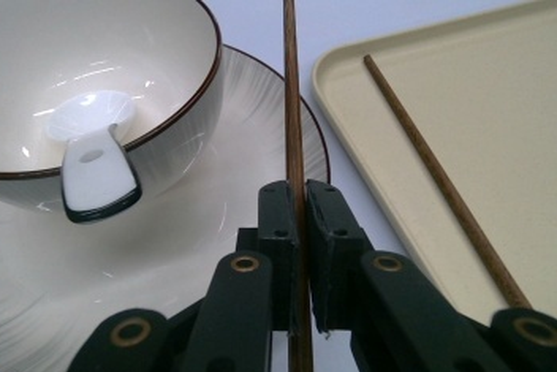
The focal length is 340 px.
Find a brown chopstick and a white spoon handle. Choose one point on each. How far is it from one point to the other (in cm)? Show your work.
Brown chopstick: pixel (513, 296), depth ≈ 15.1 cm
White spoon handle: pixel (102, 186), depth ≈ 8.0 cm
Gap in the image plane ≈ 15.8 cm
Depth gap = 15.1 − 8.0 = 7.1 cm
Straight-line distance = √(gap in the image plane² + depth gap²) = √(15.8² + 7.1²) = 17.3 cm
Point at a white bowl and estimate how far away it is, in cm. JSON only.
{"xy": [24, 53], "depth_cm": 15.4}
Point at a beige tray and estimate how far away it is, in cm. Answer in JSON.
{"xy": [491, 75], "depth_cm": 22.7}
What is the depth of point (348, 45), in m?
0.224
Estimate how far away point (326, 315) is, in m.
0.078
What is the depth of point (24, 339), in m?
0.132
